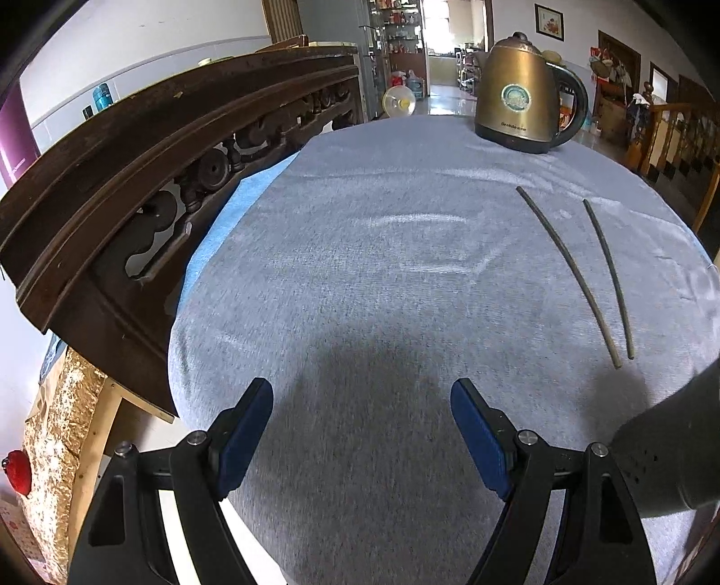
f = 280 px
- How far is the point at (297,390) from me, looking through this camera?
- 6.7 in
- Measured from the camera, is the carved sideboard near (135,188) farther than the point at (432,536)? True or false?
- true
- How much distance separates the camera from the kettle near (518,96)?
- 11.6 in
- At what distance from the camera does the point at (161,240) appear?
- 10.1 in
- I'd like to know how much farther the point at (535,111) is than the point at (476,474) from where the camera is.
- 6.9 in
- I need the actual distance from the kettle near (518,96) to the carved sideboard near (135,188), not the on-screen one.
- 21.5 in
